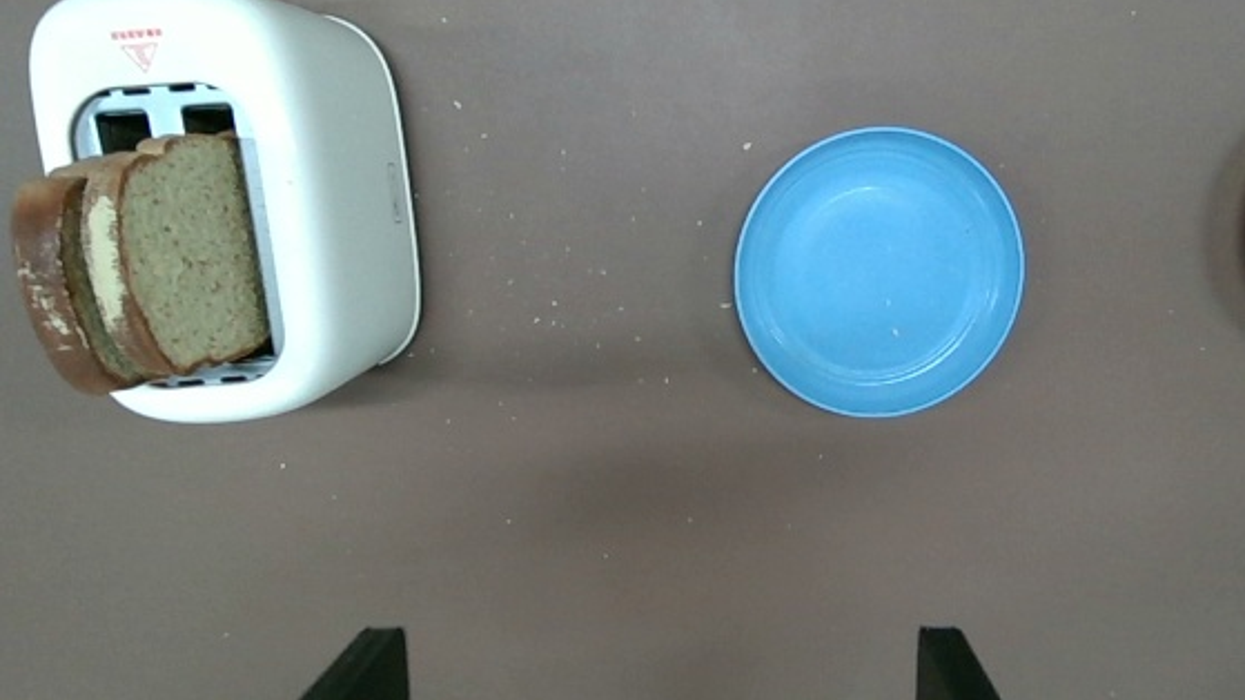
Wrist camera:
When it comes to actual width, the wider of the bread slice at 170,248 and the blue plate at 878,275 is the blue plate.
For the blue plate at 878,275 to get to the white toaster at 141,59, it must be dragged across the image to the left.
The side of the image the blue plate at 878,275 must move toward to reach the bread slice at 170,248 is the left.
the depth move for the white toaster at 141,59 to reach the blue plate at 878,275, relative to the camera, is farther
Against the blue plate at 878,275, in depth from the camera, the bread slice at 170,248 is closer.
Considering only the image's vertical axis, the way the blue plate at 878,275 lies from the white toaster at 141,59 is down.
